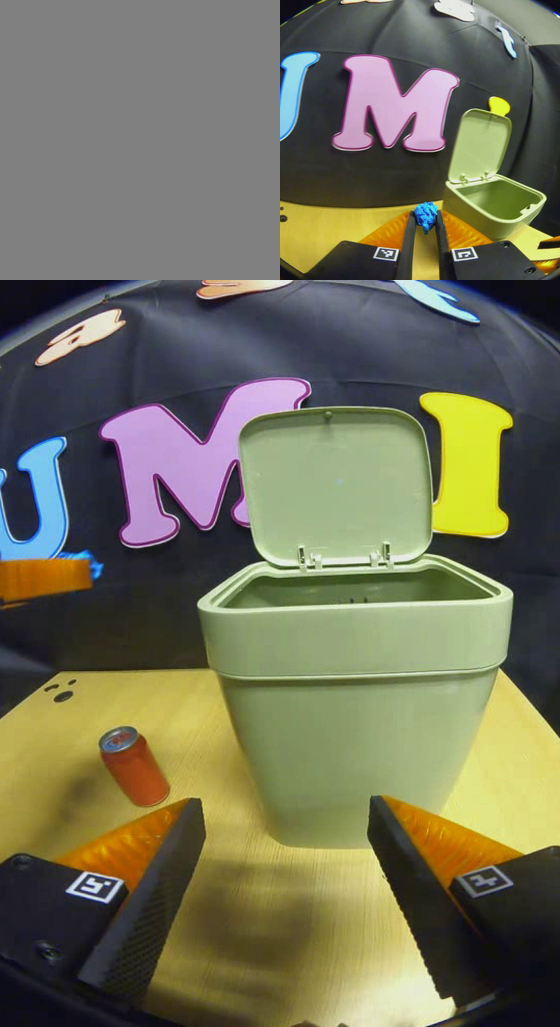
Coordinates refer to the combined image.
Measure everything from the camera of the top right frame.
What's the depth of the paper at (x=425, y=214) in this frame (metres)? 0.126 metres
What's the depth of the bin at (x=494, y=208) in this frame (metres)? 0.346 metres
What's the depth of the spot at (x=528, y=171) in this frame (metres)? 0.615 metres
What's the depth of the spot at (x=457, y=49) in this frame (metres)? 0.412 metres
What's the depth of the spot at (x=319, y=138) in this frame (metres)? 0.332 metres
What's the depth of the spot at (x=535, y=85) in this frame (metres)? 0.573 metres
